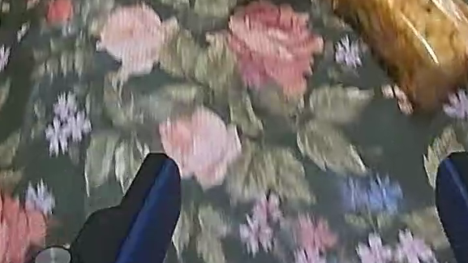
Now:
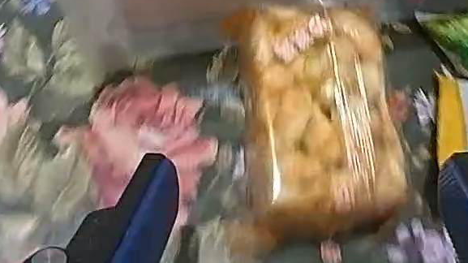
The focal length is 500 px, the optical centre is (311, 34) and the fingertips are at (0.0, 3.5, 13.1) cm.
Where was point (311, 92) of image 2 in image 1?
out of view
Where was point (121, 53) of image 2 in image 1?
out of view
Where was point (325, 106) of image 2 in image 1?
[425, 6]
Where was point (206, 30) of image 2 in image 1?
out of view
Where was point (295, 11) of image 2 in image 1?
out of view
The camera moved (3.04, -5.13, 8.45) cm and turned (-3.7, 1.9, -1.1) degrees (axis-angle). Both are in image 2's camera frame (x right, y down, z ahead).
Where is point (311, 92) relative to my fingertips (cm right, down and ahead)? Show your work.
Match in image 1: out of view, so can't triangulate
Estimated depth ≈ 15.3 cm
Right of the camera = (x - centre x) × depth / focal length = (311 - 311) × 15.3 / 500 = 0.0 cm
Down from the camera = (y - centre y) × depth / focal length = (92 - 34) × 15.3 / 500 = 1.8 cm
From the fingertips = (right, down, depth) - fingertips = (0.0, 1.8, 15.3) - (0.0, 3.5, 13.1) = (0.0, -1.7, 2.2) cm
Between the fingers? no
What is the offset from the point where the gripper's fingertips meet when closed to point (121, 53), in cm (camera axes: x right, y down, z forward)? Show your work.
Match in image 1: out of view, so can't triangulate
Estimated depth ≈ 17.2 cm
Right of the camera ≈ -6.9 cm
Down from the camera ≈ 0.7 cm
From the fingertips = (right, down, depth) - fingertips = (-6.9, 0.7, 17.2) - (0.0, 3.5, 13.1) = (-6.9, -2.8, 4.1) cm
Between the fingers? no
